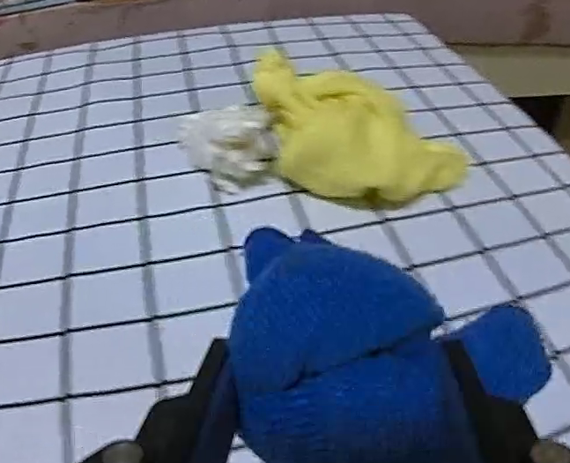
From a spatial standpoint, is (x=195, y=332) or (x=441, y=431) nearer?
(x=441, y=431)

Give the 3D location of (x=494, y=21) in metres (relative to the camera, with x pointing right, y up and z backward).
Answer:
(0.296, 0.301, -0.690)

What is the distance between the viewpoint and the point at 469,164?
34.0 centimetres

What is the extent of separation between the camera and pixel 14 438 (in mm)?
203

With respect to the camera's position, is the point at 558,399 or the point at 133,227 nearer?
the point at 558,399

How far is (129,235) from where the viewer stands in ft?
0.984

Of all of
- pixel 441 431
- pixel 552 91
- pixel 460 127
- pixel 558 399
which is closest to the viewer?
pixel 441 431

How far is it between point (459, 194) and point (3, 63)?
45.1 centimetres

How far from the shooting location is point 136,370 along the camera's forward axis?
233 millimetres

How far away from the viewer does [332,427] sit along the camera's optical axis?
0.098m

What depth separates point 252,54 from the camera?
47.9cm

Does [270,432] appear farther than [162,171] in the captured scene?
No

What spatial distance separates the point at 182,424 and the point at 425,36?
0.524m

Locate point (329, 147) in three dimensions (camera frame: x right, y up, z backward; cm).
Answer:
(2.4, 4.6, -29.5)

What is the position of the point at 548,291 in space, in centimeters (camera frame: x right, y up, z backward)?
(14.0, -3.3, -26.4)

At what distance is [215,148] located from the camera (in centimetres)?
32.5

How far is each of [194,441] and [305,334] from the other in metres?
0.030

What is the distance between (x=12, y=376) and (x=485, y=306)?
9.27 inches

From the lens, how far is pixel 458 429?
0.088 metres

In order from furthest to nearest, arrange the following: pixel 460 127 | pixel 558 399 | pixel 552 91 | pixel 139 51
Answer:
pixel 552 91 → pixel 139 51 → pixel 460 127 → pixel 558 399

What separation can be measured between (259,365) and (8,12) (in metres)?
0.572

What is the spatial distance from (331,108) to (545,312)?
0.538 ft

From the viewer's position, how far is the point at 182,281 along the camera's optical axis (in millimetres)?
274
